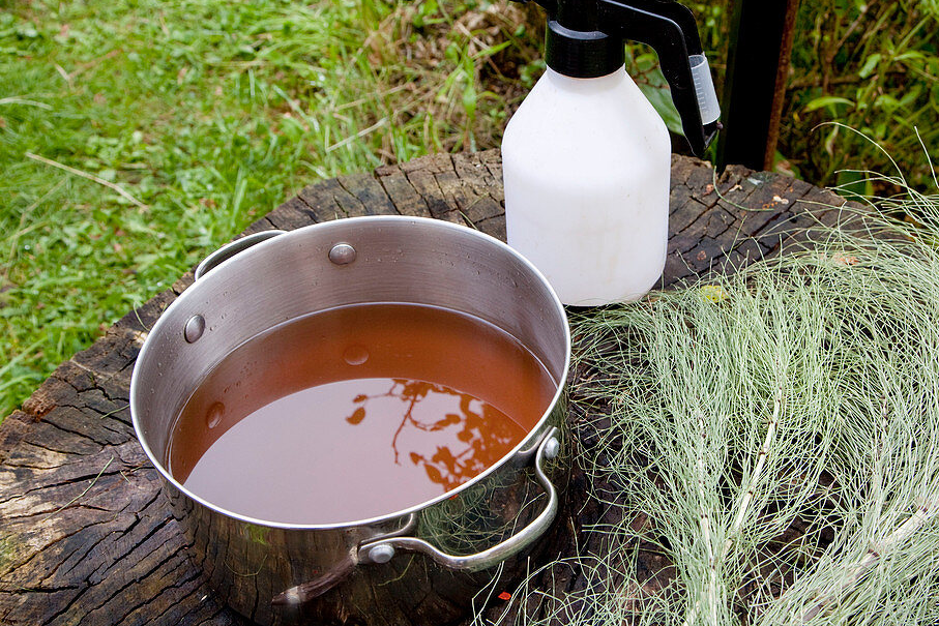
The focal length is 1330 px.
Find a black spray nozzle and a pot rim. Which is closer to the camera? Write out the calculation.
Black spray nozzle: at (611, 20), depth: about 89.7 cm
Pot rim: at (400, 512), depth: about 73.8 cm
Comparison: 73.8 < 89.7
Answer: pot rim
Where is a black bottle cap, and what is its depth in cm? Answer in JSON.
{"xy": [582, 51], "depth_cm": 90.7}
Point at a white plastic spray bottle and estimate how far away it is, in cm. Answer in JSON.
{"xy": [596, 121], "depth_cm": 93.2}
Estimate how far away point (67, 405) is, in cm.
98.1
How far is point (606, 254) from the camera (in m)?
0.981
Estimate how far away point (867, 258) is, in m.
1.049
